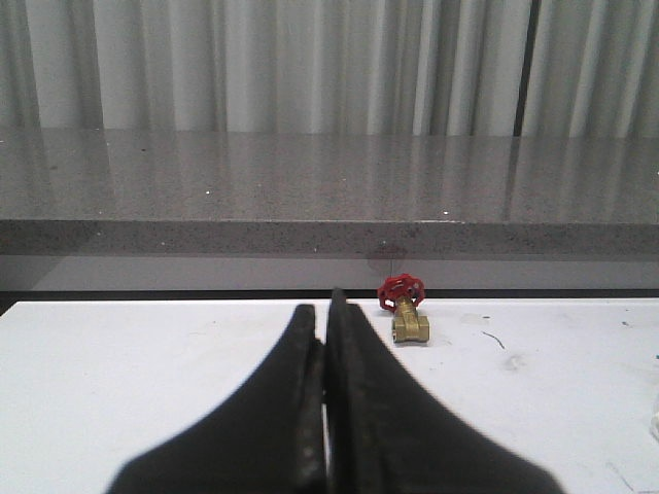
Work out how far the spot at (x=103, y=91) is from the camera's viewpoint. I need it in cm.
Around 106.3 cm.
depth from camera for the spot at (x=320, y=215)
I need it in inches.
Around 22.8 in.
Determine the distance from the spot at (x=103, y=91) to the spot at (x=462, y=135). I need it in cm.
Around 78.9 cm.
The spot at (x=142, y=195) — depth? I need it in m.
Around 0.641 m.
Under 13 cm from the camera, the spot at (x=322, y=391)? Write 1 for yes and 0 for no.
1
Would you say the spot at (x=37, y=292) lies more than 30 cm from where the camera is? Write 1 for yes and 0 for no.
1
